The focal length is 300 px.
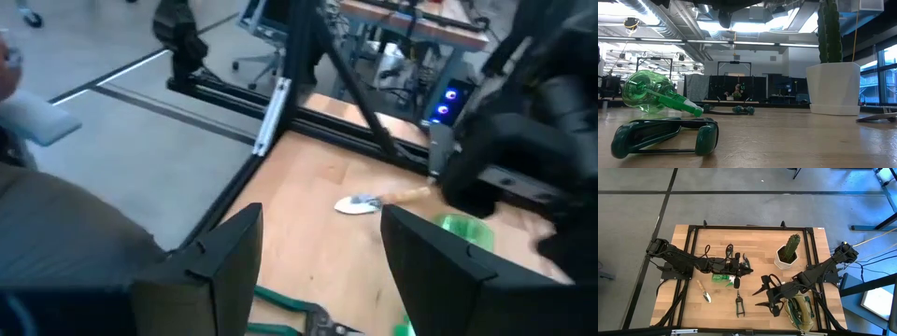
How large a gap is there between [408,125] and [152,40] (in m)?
2.911

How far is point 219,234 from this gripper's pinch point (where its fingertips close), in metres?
0.043

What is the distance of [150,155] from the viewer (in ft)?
5.581

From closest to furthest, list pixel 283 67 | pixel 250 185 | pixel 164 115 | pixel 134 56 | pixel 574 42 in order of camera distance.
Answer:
pixel 574 42, pixel 250 185, pixel 283 67, pixel 164 115, pixel 134 56

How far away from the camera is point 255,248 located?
0.092 meters

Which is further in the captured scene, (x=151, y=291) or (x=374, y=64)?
(x=374, y=64)

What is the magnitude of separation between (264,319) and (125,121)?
192.5cm

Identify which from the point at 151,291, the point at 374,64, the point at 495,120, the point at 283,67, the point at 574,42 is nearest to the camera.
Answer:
the point at 151,291

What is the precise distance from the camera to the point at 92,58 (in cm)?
241.2

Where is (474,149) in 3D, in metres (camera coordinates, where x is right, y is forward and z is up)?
(0.094, 0.160, 0.009)

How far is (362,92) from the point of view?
21.25 inches

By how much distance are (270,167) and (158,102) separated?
6.124ft

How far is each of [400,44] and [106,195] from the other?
9.350ft

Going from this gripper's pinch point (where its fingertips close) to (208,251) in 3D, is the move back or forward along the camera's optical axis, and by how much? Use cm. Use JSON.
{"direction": "back", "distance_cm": 4.0}

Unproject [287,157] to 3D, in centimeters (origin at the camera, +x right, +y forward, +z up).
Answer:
(-1.9, 56.9, 1.6)

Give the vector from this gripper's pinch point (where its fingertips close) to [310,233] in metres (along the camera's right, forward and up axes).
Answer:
(0.007, 0.337, -0.080)

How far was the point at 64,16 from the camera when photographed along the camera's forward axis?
2865 mm

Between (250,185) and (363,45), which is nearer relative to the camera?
(250,185)

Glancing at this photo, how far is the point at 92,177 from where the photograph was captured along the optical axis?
1516 millimetres

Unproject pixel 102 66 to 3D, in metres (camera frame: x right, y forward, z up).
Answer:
(-1.517, 2.341, 0.771)

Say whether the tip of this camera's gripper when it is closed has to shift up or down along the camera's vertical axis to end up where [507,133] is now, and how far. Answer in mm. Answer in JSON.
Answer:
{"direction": "up", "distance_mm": 34}

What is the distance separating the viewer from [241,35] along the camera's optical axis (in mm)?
3265

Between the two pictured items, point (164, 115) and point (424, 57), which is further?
point (424, 57)

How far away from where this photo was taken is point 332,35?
504mm

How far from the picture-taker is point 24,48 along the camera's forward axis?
2341mm

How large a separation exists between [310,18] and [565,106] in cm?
39.1

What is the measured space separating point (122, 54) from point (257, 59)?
113.8 cm
